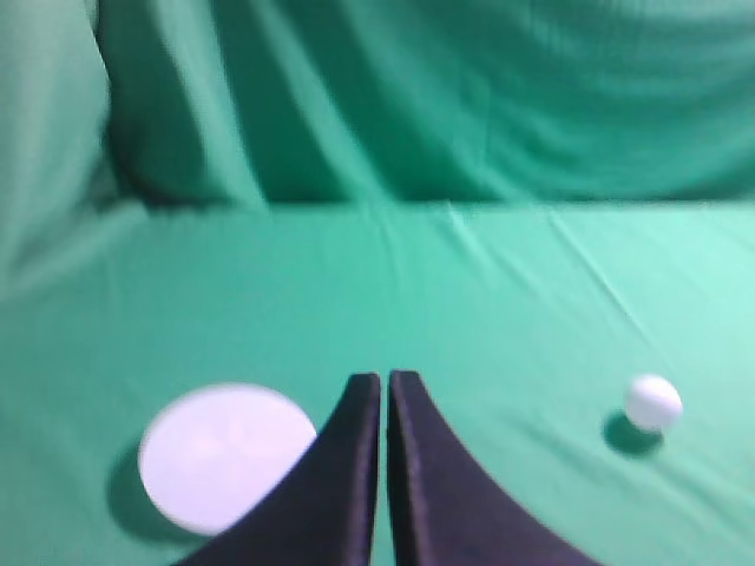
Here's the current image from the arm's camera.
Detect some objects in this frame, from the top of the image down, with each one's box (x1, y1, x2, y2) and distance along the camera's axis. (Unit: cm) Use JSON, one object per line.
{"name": "white ball", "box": [625, 375, 683, 433], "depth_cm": 42.5}
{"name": "white round plate", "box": [138, 384, 316, 535], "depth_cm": 39.8}

